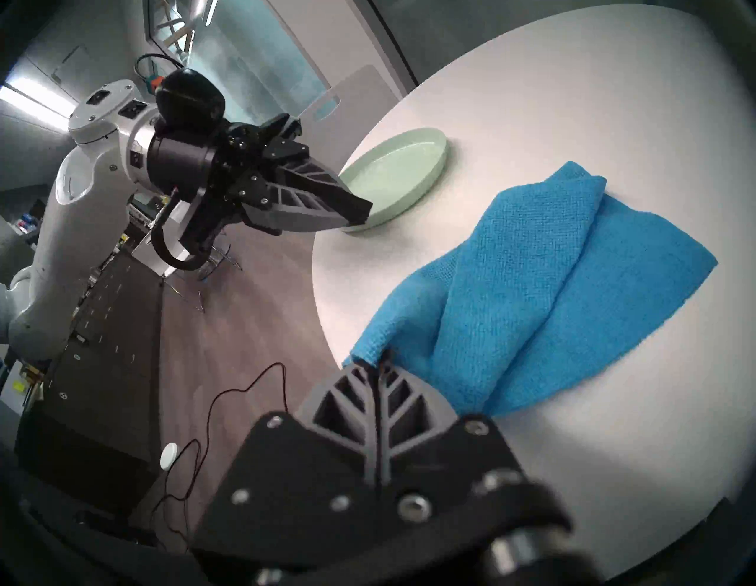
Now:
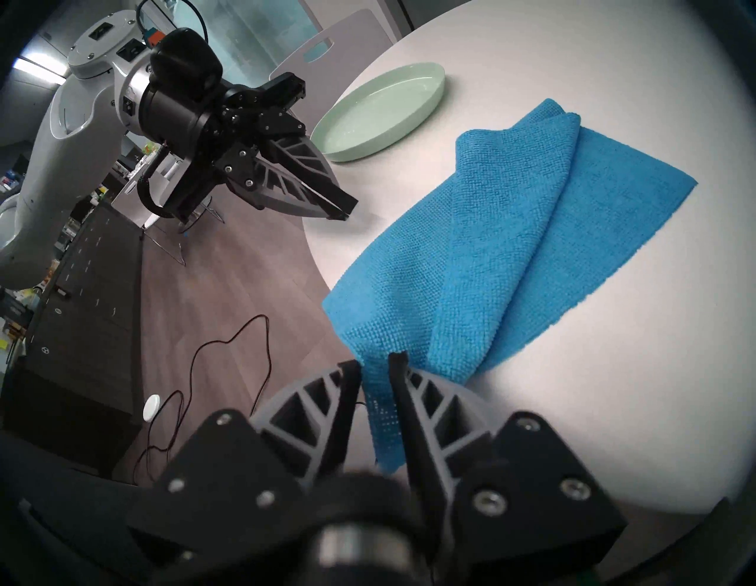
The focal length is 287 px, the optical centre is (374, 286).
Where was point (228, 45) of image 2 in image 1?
[243, 101]
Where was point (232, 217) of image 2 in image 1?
[250, 264]
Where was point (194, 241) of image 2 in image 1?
[213, 289]
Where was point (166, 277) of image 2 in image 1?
[185, 325]
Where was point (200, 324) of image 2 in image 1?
[217, 373]
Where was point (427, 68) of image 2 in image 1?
[431, 134]
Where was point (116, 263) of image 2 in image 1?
[136, 311]
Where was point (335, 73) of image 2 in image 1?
[344, 131]
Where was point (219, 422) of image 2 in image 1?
on the gripper
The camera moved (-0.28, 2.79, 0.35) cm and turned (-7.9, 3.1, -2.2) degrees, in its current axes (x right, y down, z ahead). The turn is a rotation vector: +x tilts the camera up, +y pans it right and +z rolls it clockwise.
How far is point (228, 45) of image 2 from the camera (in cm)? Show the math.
In image 1: (243, 101)
Lens distortion: too large to triangulate
Depth ≈ 230.3 cm
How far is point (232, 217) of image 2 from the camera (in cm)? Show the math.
In image 1: (250, 264)
Lens distortion: small
Without the rotation = (250, 264) rotated by (7.9, -3.1, 2.2) degrees = (230, 217)
Disparity in x = 230 - 232 = -2 px, too small to triangulate
Depth ≈ 248.8 cm
